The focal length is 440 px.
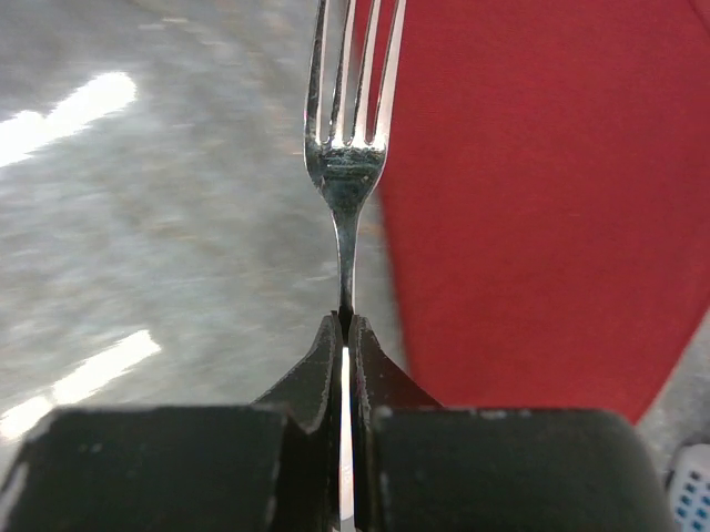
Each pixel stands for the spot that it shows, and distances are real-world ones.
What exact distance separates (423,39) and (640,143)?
163 mm

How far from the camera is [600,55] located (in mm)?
247

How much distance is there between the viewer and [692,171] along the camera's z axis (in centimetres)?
29.0

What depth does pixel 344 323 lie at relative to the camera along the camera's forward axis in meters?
0.14

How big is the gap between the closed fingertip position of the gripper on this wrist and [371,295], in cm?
8.4

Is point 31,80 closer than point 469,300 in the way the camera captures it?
Yes

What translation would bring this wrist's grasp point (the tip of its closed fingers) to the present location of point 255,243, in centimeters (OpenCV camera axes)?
(-4.4, -3.2, 5.7)

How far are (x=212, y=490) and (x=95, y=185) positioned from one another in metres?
0.18

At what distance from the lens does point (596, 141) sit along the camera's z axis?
0.26 meters

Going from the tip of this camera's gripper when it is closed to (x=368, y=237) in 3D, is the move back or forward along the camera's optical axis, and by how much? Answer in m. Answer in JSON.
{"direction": "forward", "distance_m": 0.076}

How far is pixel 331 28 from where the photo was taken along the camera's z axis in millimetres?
124

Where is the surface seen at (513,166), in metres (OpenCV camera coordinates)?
(0.089, -0.056, 0.240)

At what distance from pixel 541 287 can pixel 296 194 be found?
0.523 ft

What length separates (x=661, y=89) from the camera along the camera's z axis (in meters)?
0.27

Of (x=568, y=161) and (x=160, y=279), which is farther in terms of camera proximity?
(x=568, y=161)

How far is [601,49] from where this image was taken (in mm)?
246

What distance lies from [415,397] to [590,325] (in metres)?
0.25

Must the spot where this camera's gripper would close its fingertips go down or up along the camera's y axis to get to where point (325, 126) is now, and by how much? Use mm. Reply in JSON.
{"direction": "up", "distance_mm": 62}

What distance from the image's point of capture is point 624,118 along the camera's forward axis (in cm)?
26.1

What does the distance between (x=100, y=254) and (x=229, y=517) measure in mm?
187

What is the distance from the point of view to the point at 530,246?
0.26 m

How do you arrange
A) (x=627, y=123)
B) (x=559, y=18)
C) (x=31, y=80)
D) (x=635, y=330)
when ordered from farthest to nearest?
1. (x=635, y=330)
2. (x=627, y=123)
3. (x=559, y=18)
4. (x=31, y=80)

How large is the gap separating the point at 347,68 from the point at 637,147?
23.2cm

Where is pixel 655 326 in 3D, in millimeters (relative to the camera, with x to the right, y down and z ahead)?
(216, 43, 307)

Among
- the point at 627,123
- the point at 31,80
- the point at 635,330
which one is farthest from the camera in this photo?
the point at 635,330

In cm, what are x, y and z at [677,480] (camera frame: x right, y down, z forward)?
(25.7, 16.9, 34.0)

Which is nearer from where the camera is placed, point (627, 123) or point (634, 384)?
point (627, 123)
